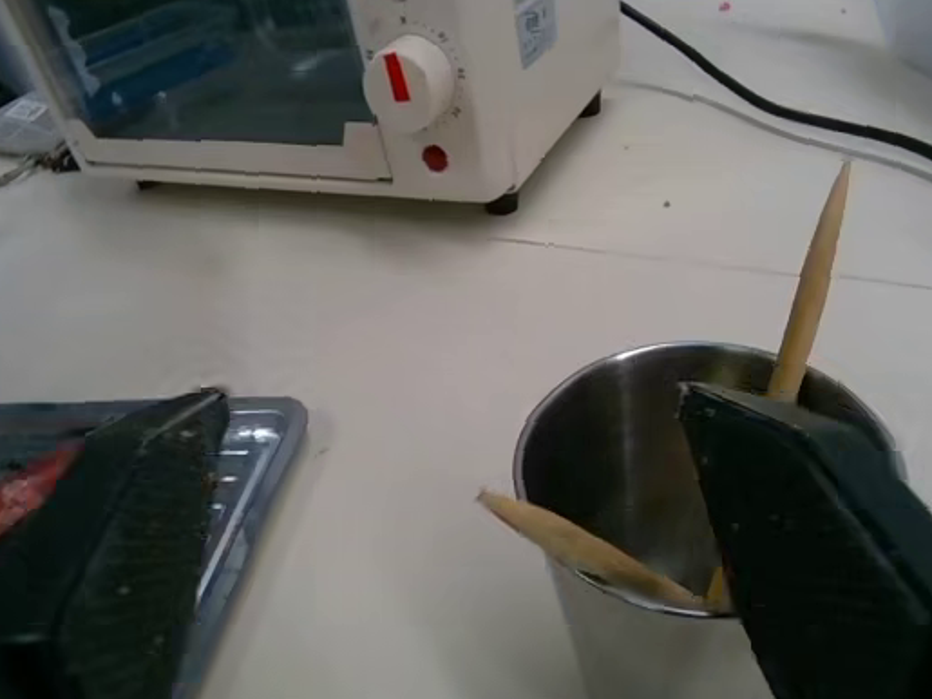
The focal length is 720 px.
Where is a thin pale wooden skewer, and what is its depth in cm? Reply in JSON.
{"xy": [560, 536], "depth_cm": 12.9}
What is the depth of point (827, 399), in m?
0.137
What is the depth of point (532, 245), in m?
0.375
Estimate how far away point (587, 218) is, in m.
0.383
